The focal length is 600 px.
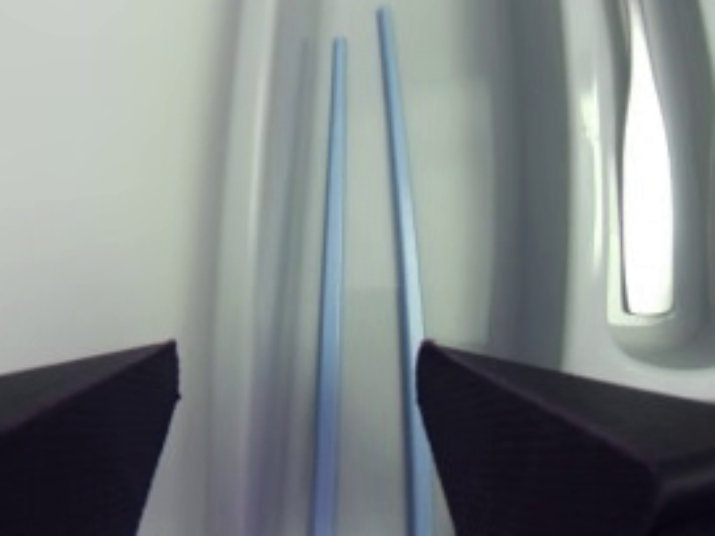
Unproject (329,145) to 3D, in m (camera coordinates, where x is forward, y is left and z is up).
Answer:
(0.187, 0.009, 0.039)

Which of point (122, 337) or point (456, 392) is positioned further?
point (122, 337)

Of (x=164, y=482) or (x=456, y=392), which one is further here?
(x=164, y=482)

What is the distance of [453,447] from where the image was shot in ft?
0.341

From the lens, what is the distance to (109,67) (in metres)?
0.197

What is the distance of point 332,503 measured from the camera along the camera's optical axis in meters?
0.177

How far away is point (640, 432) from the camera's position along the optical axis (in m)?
0.062

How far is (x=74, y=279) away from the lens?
190 millimetres

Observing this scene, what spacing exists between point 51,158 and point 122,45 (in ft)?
0.164

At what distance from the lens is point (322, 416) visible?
0.588 ft

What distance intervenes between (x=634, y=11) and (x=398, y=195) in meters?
0.110

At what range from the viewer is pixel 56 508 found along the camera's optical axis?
0.215ft

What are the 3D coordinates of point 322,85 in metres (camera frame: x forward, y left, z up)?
(0.188, 0.011, 0.059)

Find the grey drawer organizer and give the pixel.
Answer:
[277,153]

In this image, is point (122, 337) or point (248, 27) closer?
point (248, 27)

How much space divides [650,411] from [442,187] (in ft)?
0.404

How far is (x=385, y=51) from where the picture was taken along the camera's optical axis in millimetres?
190

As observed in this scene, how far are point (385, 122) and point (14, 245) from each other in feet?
0.459
